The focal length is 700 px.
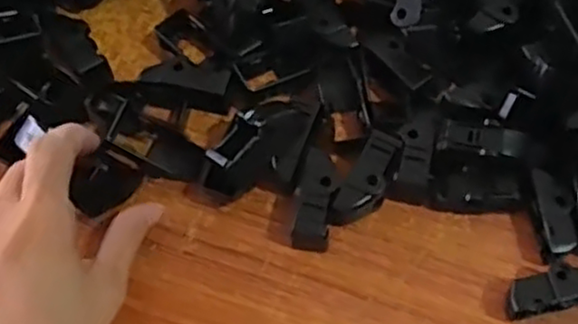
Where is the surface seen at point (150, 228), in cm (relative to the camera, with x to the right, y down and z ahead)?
(-6.7, 3.2, 34.9)

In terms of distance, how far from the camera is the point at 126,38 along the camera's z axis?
1.351ft

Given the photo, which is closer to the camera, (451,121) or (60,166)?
(60,166)

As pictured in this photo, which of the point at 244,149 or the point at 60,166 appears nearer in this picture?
the point at 60,166

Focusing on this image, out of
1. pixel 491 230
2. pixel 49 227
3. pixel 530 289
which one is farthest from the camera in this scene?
pixel 491 230

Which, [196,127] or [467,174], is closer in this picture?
[467,174]

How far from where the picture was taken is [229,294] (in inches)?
13.38

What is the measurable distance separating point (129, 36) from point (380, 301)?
21.1 cm

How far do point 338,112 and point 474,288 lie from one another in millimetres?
117

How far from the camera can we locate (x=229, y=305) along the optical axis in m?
0.338

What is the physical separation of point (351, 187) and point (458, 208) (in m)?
0.055

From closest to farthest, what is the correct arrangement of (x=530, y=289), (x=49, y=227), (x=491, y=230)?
(x=49, y=227)
(x=530, y=289)
(x=491, y=230)

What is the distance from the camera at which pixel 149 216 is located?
0.337 meters

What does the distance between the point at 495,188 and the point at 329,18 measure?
0.132 m

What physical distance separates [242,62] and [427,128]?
4.22 inches

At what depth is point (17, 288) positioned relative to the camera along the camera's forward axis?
0.273 meters

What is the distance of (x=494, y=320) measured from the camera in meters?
0.327

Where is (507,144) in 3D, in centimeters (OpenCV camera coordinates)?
(10.8, -0.9, 34.2)

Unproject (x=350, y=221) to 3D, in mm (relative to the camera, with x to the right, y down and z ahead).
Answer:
(31, 30, 352)

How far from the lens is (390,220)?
35.3 centimetres

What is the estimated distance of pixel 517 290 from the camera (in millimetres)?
317

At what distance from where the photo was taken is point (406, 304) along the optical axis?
332 millimetres

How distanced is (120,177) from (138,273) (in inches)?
1.86
